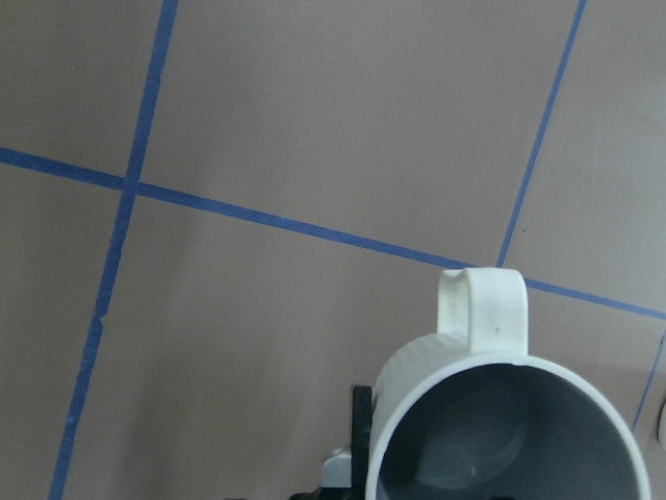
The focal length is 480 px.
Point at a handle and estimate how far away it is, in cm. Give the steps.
Location: (482, 306)
Opposite edges: (481, 352), (484, 268)
Span in the image = sqrt((484 - 481)^2 + (352 - 268)^2) = 84 px
Physical span ≈ 2.6 cm
Distance = focal length * physical span / span in the image = 480 * 2.6 / 84 = 14.9 cm
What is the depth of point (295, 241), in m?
0.42
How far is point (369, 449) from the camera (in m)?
0.17
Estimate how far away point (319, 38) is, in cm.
39.5
